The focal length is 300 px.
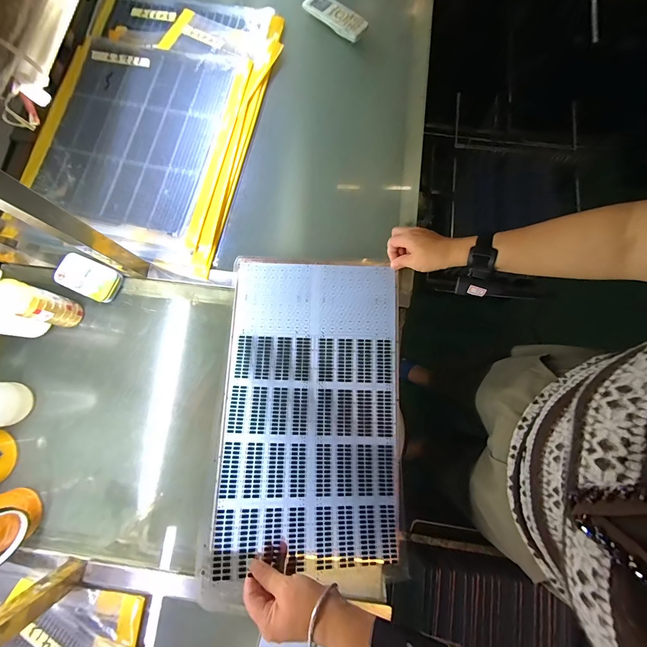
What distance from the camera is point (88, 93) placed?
0.61m

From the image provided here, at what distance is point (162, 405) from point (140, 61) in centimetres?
70.9

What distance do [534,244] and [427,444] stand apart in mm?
707

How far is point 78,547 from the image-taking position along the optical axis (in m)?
0.48

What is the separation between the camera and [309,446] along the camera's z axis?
0.48 metres

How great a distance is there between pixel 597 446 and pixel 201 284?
566 mm

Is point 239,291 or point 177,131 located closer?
point 239,291

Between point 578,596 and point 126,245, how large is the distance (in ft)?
2.38

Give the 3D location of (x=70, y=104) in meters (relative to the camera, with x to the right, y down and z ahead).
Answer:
(-0.508, -0.440, 0.611)

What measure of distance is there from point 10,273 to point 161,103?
0.44 metres

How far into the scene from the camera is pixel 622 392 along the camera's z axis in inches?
8.02

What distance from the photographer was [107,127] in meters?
0.60

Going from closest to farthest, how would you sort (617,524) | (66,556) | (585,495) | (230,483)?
(617,524) → (585,495) → (230,483) → (66,556)

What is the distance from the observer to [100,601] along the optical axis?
1.496ft

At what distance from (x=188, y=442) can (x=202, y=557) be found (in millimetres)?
186

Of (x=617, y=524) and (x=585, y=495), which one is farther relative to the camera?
(x=585, y=495)

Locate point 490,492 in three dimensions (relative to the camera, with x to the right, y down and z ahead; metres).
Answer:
(0.256, 0.260, 0.466)

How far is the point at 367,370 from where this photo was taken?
523mm

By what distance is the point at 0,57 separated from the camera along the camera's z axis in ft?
1.00

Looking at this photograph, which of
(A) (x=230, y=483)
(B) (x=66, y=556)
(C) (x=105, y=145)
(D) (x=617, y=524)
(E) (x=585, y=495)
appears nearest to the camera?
(D) (x=617, y=524)

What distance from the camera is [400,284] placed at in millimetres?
551

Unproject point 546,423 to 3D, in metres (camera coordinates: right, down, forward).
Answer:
(0.246, 0.110, 0.334)

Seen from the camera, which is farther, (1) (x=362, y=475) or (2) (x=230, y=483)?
(1) (x=362, y=475)
